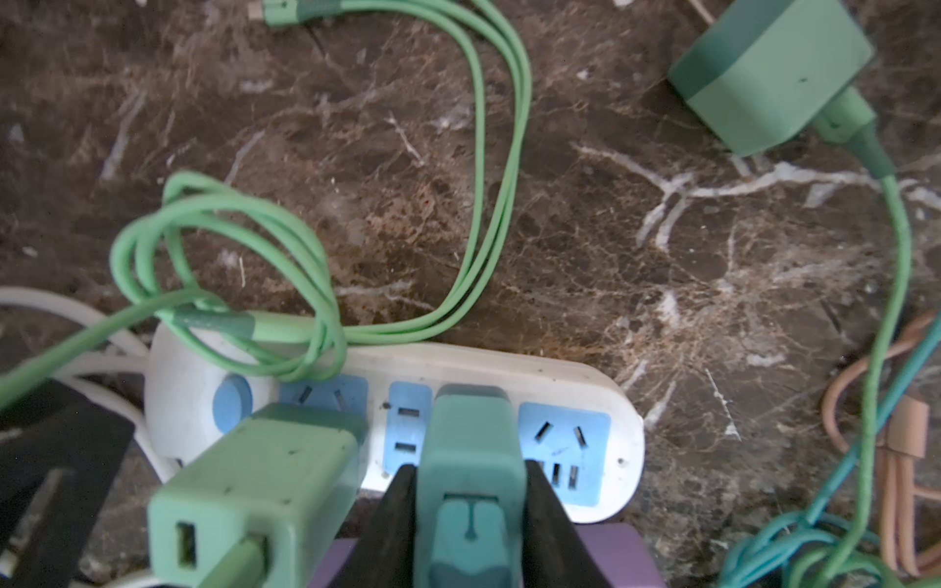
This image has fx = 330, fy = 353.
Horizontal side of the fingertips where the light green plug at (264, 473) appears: left
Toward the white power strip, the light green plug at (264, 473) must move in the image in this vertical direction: up.
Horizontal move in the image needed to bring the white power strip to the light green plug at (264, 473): left.
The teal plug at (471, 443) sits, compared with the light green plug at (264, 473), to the right in the photo.
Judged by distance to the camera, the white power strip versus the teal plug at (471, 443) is farther.
